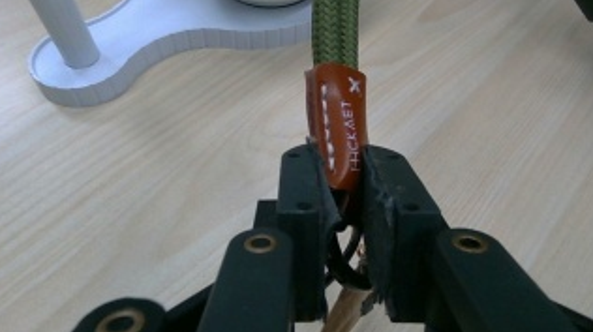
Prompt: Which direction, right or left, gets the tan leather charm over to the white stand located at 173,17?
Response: left

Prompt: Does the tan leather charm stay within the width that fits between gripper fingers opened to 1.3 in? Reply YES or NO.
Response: YES

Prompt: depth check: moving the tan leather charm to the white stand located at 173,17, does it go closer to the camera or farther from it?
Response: farther

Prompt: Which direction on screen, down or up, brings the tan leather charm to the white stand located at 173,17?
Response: up

